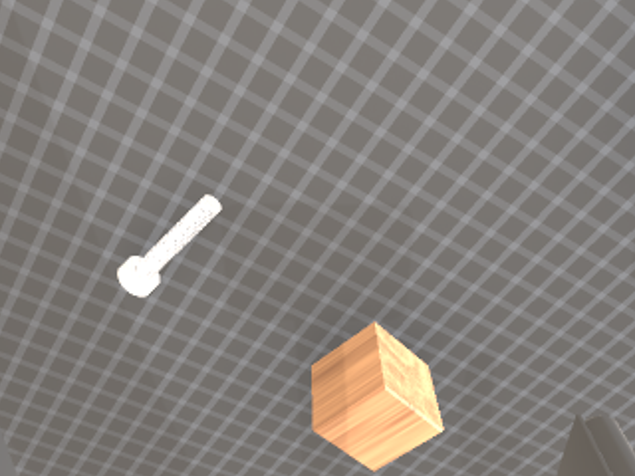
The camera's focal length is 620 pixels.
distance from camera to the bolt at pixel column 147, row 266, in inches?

Roughly 6.9 in.

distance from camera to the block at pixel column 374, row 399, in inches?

Roughly 7.0 in.

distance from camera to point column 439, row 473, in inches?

Roughly 9.6 in.

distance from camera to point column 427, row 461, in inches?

Roughly 9.4 in.

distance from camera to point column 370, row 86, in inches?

Roughly 6.1 in.

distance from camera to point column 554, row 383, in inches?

Roughly 8.6 in.

